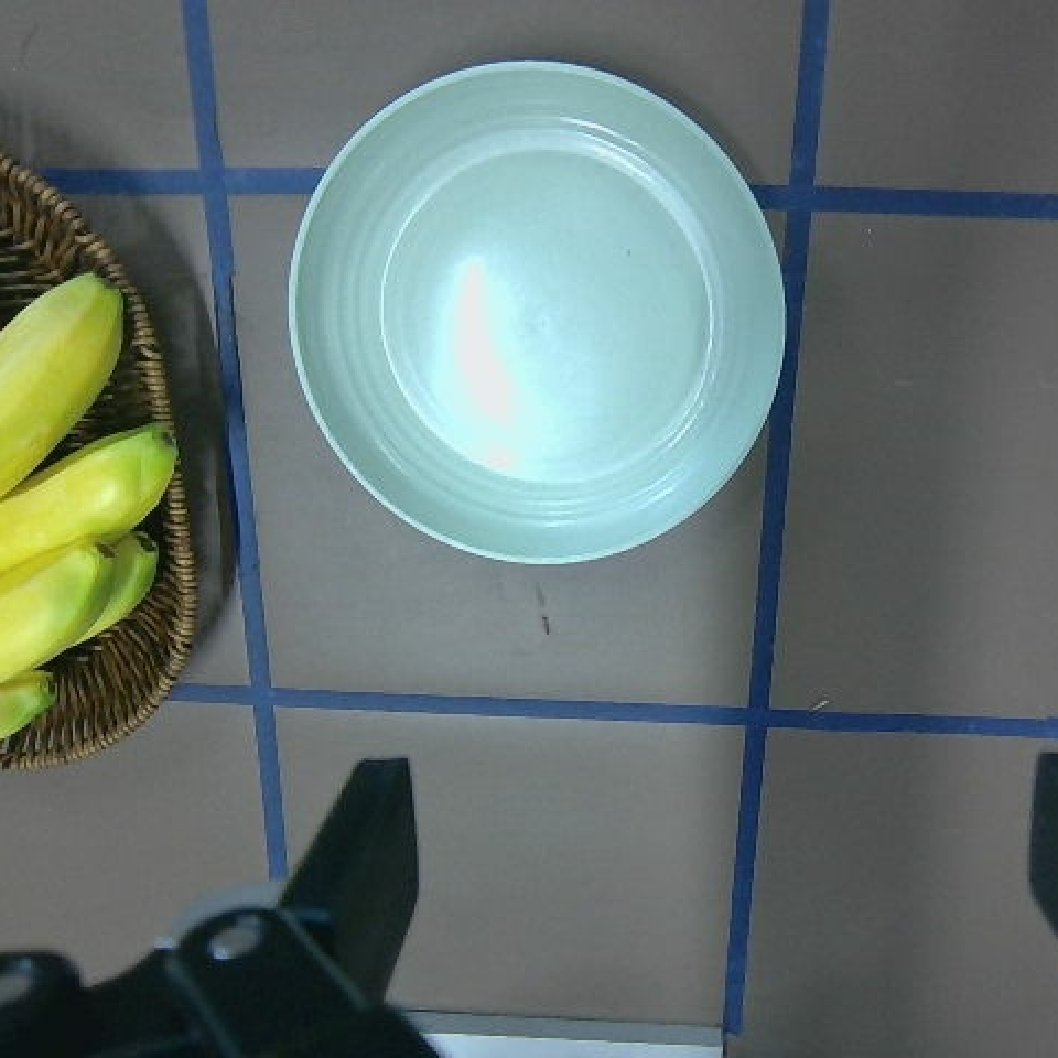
Exceeds 500 millimetres in width: the plate? True or false? -> false
Report the depth value at the plate. Reply in plain English. -> 423 millimetres, roughly.
